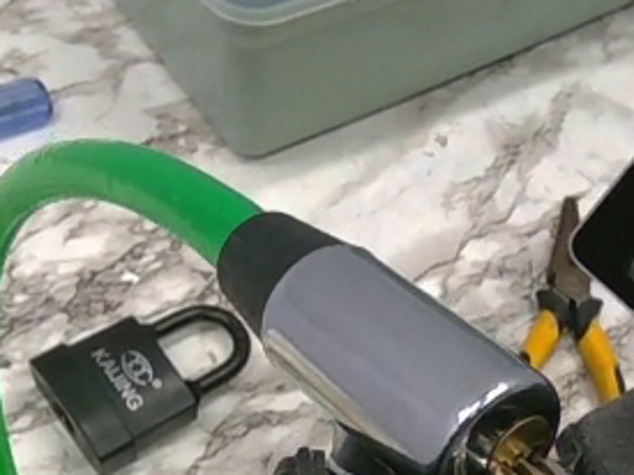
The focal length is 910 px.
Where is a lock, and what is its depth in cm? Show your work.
Location: (114, 390)
Opposite edges: (118, 322), (185, 422)
Size in the image = √((185 - 118)² + (422 - 322)²) = 120 px
Physical size ≈ 5.3 cm
Depth = focal length × physical size / size in the image = 910 × 5.3 / 120 = 40.2 cm
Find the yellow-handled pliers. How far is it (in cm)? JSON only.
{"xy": [570, 310], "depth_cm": 44.3}
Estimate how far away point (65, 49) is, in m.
0.483
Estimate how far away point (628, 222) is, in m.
0.240
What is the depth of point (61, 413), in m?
0.371
